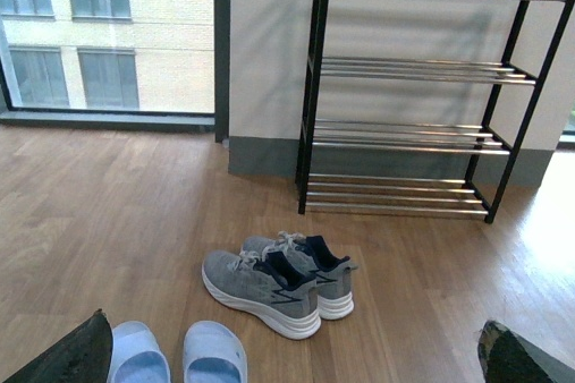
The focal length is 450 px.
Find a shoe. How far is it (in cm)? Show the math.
Position in the image: (265, 288)
Endpoints: (208, 255), (318, 314)
Apparent span = √((318 − 208)² + (314 − 255)²) = 125 px
True span ≈ 24.2 cm
Distance from the camera = focal length × true span / apparent span = 450 × 24.2 / 125 = 87.1 cm
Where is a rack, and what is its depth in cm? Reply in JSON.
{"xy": [457, 197], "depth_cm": 124.8}
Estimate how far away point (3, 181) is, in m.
1.344
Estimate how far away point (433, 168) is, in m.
1.317
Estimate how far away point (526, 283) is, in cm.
92.7
